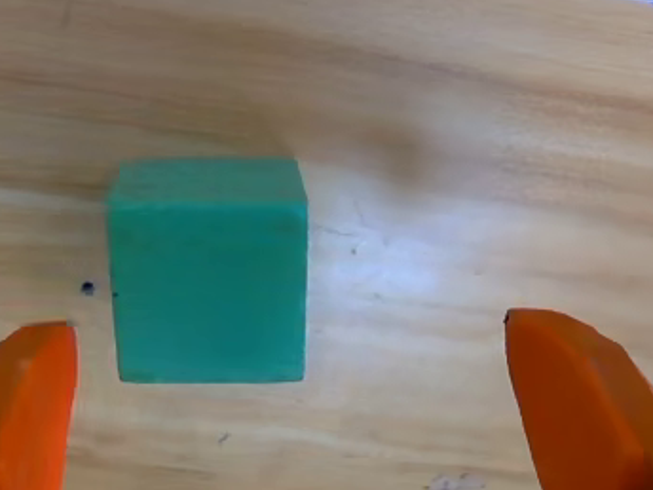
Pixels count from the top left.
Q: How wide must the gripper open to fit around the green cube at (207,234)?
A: 3.9 cm
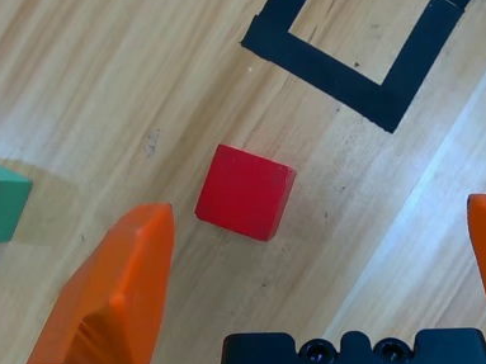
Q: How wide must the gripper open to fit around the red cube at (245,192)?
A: 4.3 cm
